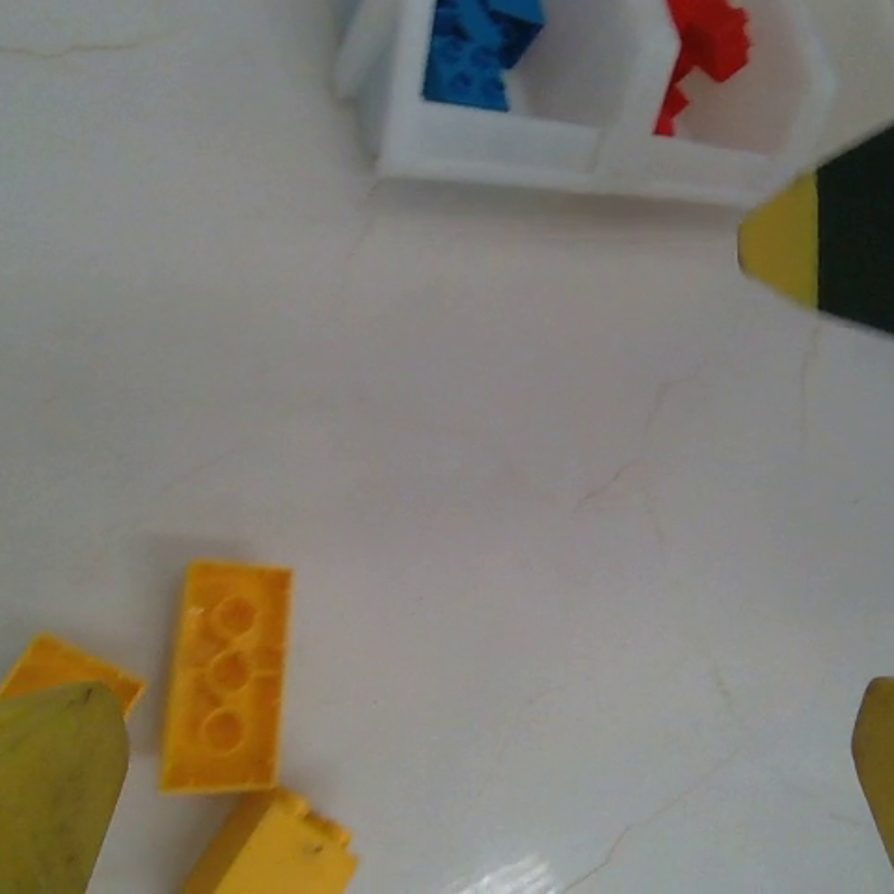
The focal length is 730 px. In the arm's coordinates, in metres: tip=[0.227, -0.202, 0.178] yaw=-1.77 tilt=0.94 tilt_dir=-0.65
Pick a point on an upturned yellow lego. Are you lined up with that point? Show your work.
Upturned yellow lego: pixel (230, 675)
Where the gripper would land if it went straight down: (233, 721)
Error right in the picture: about -0.002 m
Error up in the picture: about 0.013 m
Picture right, in the arm's axes = (cos(yaw), sin(yaw)) = (cos(-1.77), sin(-1.77)) = (-0.198, -0.980)
Picture up, in the arm's axes = (-sin(yaw), cos(yaw)) = (0.980, -0.198)
Move = error right * picture right + error up * picture up = -0.002 * (-0.198, -0.980) + 0.013 * (0.980, -0.198) = (0.013, -0.001) m
New position = tip + move = (0.227, -0.202) + (0.013, -0.001) = (0.240, -0.203) m
Length of the move = sqrt(0.013^2 + (-0.001)^2) = 0.013 m
Lined up (within 0.02 m)? 0.013 < 0.02, so yes
